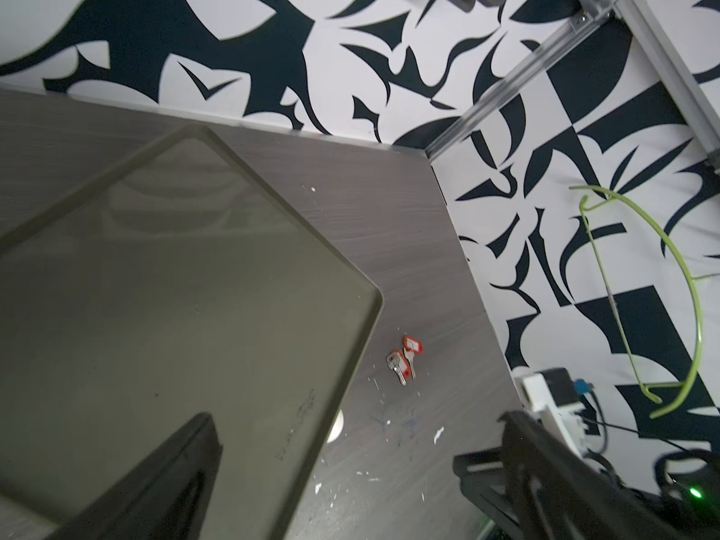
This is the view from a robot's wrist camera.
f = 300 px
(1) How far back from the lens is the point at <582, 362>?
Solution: 67.7 centimetres
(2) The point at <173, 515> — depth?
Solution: 8.0 centimetres
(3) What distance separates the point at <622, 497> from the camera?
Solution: 6.3 centimetres
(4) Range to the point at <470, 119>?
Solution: 77.1 centimetres
